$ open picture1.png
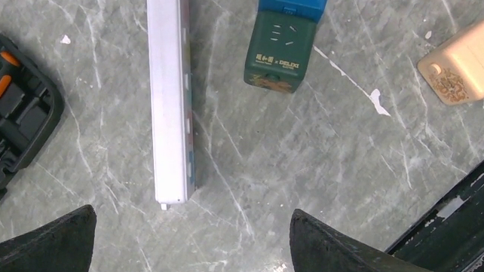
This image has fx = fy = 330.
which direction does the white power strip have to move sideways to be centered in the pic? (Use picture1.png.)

right

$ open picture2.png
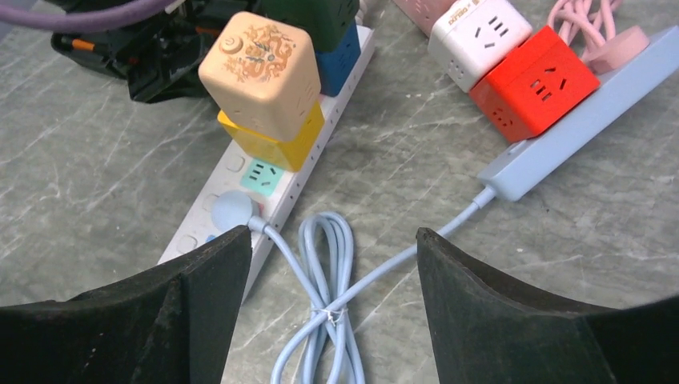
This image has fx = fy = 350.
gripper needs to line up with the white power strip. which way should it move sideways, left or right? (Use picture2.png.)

left

